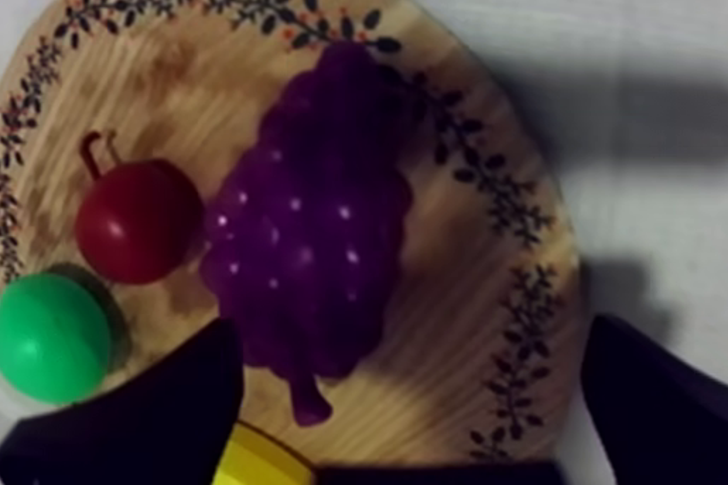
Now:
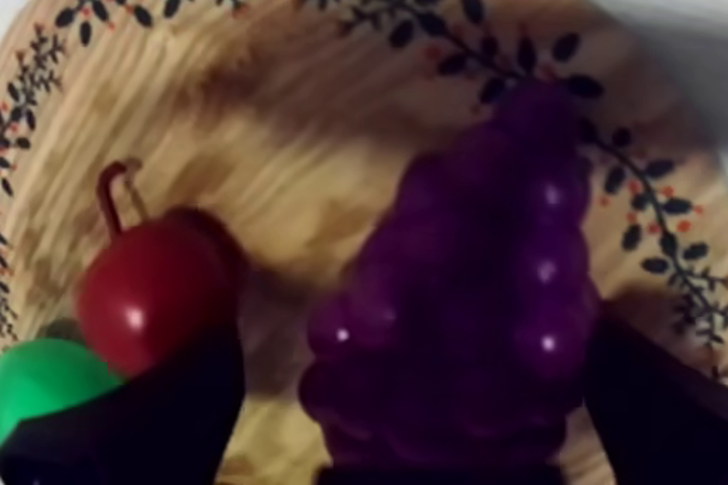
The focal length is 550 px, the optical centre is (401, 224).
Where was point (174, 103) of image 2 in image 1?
[134, 86]
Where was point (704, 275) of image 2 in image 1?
[507, 181]
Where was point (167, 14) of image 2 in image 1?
[127, 24]
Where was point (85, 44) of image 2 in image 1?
[75, 48]
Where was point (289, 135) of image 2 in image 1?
[207, 102]
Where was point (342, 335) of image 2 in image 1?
[221, 219]
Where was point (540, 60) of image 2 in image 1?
[356, 30]
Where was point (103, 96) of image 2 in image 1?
[87, 85]
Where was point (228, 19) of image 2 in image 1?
[164, 24]
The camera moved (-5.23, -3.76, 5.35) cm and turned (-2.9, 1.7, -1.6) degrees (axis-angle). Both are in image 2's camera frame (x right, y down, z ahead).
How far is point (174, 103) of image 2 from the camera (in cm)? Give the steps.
Same point in image 1: (134, 86)
Lens distortion: too large to triangulate
Depth ≈ 15.2 cm
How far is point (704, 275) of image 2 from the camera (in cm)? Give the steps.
Same point in image 1: (507, 181)
Lens distortion: too large to triangulate
Depth ≈ 13.5 cm
